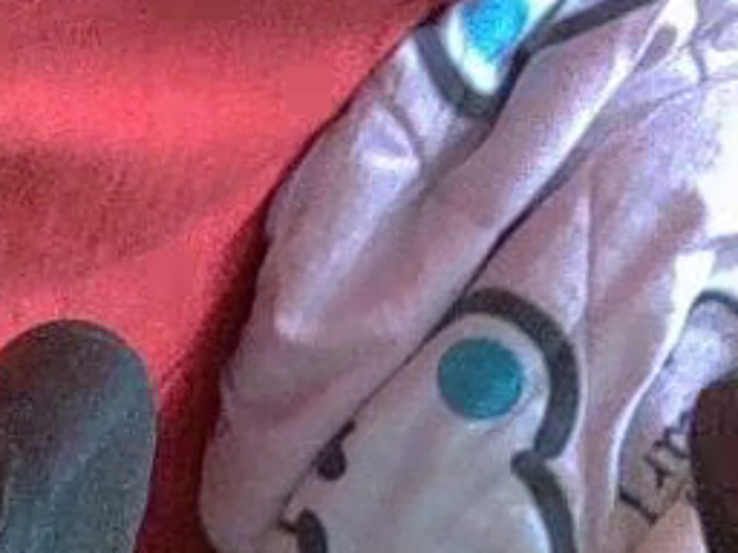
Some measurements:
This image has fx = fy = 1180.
The spot at pixel (x=445, y=131) sits 36.5 centimeters from the camera.
The range from the camera to the blanket at pixel (x=566, y=375) is 36.1 centimeters.
The spot at pixel (x=445, y=442) has a depth from the camera of 37.0 centimeters.
